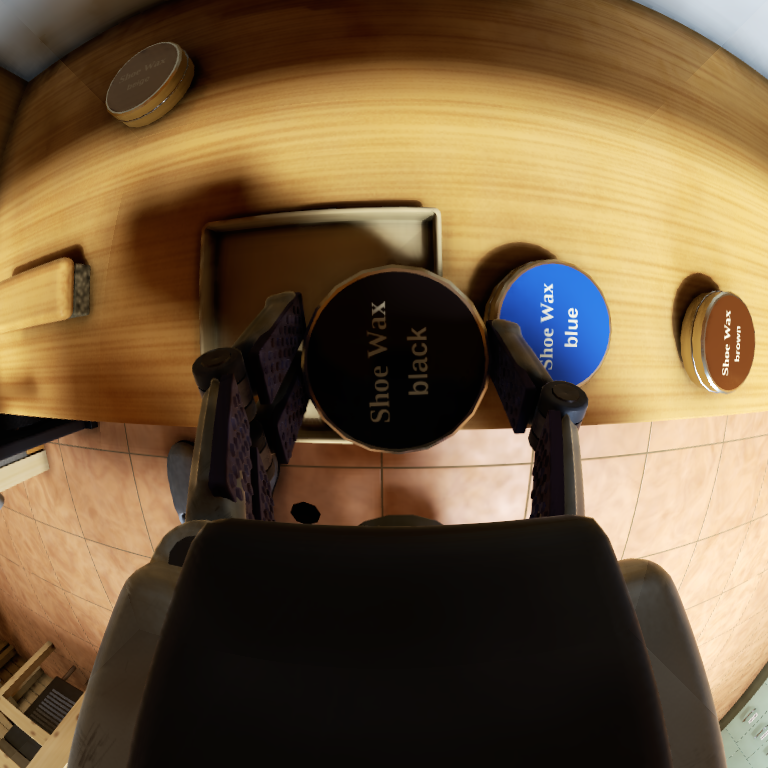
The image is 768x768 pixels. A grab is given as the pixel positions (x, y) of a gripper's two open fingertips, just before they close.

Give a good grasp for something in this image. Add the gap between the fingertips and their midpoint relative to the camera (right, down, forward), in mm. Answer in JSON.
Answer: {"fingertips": [[708, 401], [712, 278]], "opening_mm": 90, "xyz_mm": [238, -32, 185]}

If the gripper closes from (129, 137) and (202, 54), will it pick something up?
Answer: Yes

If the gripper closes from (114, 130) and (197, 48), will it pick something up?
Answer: Yes

